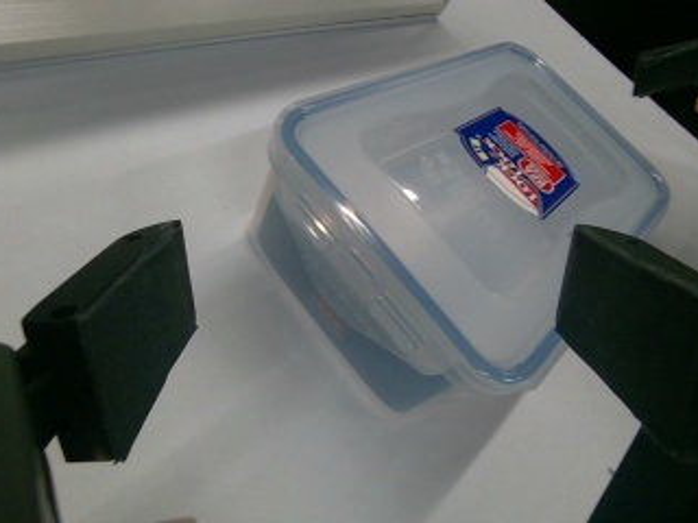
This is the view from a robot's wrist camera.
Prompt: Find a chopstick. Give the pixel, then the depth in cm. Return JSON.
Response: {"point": null, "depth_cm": null}

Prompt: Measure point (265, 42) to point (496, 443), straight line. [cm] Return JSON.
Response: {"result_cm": 26.6}

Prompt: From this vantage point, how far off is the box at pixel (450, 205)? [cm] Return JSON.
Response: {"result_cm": 17.0}

